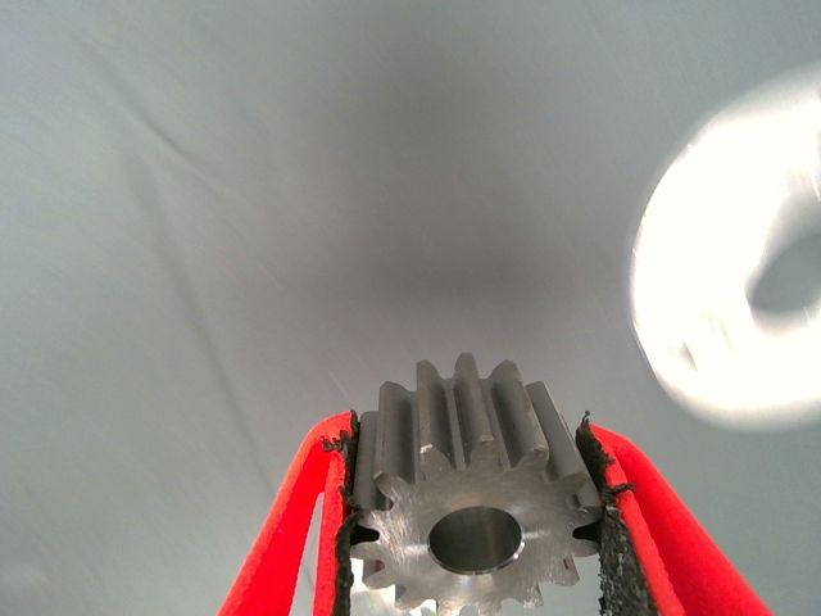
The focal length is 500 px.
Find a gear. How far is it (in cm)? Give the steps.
Position in the image: (475, 488)
Edges: (354, 481), (596, 490)
Size in the image = √((596 − 354)² + (490 − 481)²) = 242 px
Real size ≈ 3.8 cm
Distance from the camera = focal length × real size ÷ size in the image = 500 × 3.8 ÷ 242 = 7.9 cm
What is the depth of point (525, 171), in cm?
18.6
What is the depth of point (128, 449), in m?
0.21
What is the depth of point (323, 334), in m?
0.20
